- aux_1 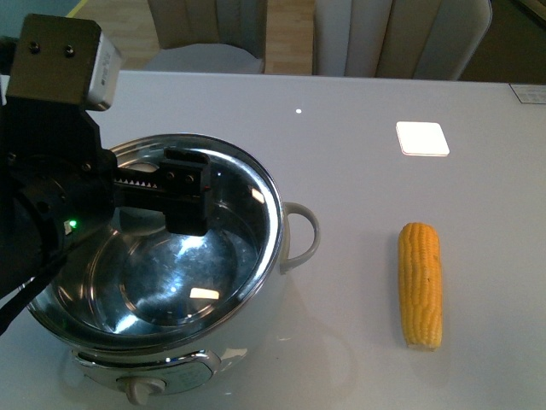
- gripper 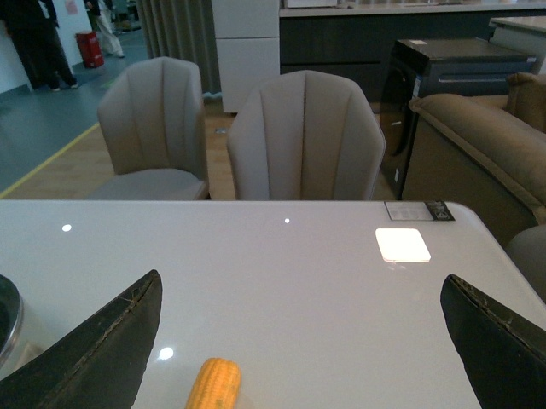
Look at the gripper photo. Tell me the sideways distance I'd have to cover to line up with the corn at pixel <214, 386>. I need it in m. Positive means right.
-0.072
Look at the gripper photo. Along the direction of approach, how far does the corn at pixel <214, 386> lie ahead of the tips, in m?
0.142
